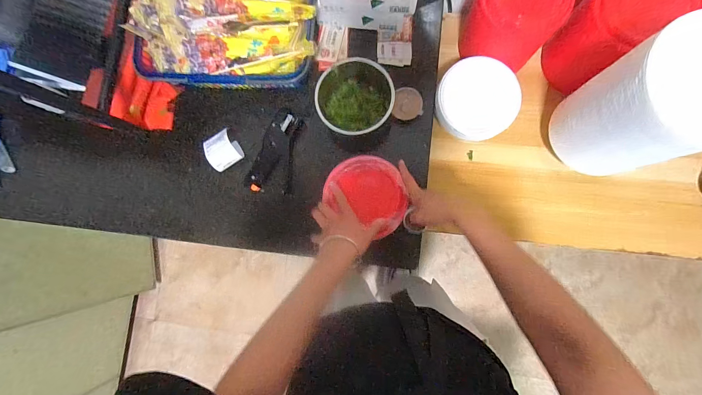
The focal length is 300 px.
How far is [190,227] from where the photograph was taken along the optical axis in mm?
631

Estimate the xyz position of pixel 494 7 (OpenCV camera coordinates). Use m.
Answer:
(0.255, -0.338, 0.542)

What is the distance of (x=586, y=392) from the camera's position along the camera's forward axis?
28.7cm

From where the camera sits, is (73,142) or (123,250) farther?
(123,250)

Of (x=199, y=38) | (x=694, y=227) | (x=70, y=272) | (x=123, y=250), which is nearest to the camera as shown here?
(x=199, y=38)

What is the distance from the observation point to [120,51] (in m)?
0.60

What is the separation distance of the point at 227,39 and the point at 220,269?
3.681ft

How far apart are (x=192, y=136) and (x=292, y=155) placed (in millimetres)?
228

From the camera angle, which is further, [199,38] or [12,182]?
[12,182]

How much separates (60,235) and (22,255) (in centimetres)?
10.4

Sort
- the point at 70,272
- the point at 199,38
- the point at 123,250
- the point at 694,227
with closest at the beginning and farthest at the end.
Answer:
the point at 199,38 → the point at 694,227 → the point at 70,272 → the point at 123,250

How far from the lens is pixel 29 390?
0.99 m

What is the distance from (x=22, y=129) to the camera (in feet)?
2.27

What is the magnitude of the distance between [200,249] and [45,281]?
0.52 metres

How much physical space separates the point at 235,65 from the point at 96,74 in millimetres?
318

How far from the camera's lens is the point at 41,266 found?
0.95 m

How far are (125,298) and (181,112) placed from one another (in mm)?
988

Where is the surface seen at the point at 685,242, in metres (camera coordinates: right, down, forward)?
(0.732, 0.099, 0.665)

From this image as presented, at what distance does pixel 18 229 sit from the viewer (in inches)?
34.32

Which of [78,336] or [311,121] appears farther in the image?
[78,336]

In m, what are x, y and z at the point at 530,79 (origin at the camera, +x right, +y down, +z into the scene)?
(0.390, -0.257, 0.664)

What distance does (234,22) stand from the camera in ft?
1.77

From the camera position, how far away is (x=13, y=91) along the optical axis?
26.21 inches
